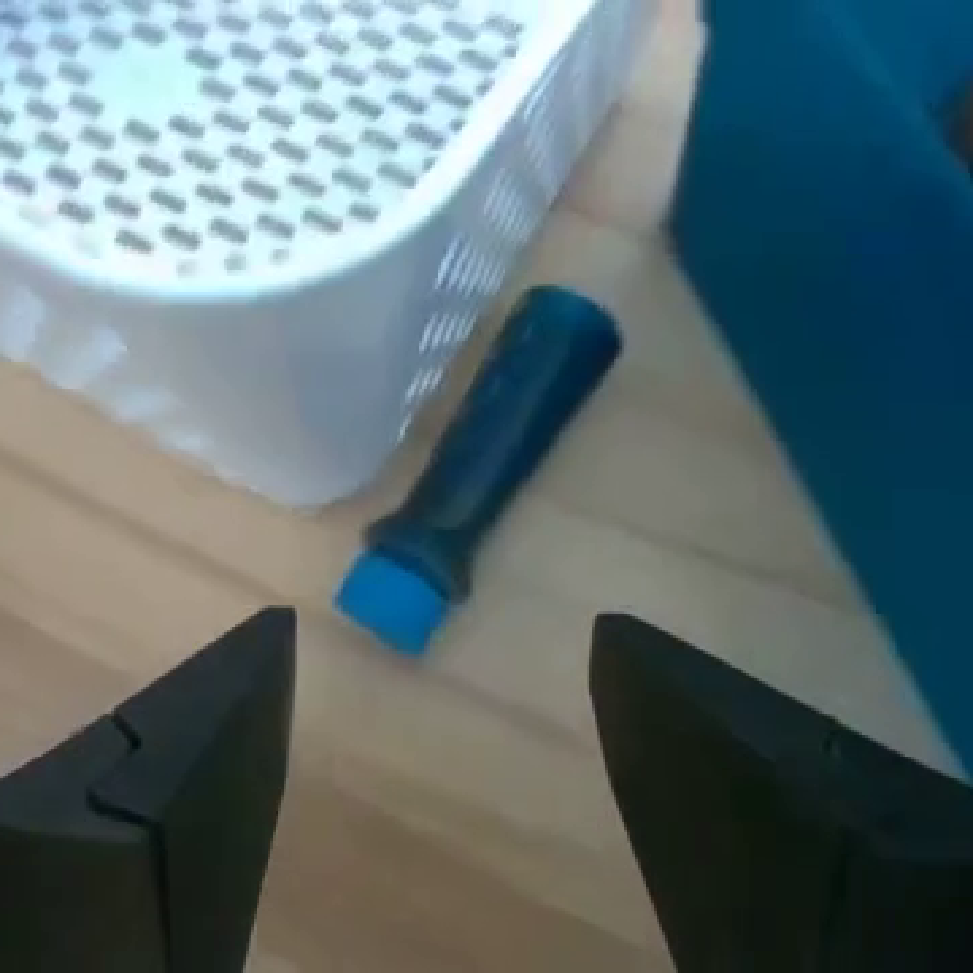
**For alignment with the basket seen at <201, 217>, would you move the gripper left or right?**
left

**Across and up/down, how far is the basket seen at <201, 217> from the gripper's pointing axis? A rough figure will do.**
left 5 cm; up 5 cm

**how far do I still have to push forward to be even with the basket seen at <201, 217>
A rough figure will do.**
8 cm

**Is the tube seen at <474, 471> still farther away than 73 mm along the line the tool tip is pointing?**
no

